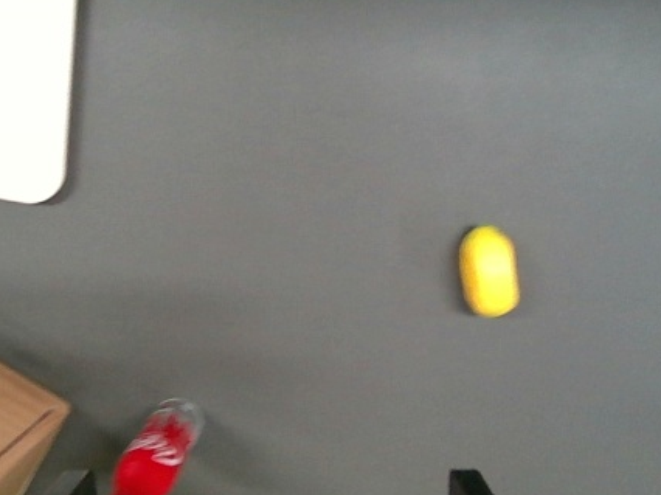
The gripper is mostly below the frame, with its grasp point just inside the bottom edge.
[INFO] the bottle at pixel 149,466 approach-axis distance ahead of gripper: 14 inches
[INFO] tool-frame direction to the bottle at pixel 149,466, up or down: Down
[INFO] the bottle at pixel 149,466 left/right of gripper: Left
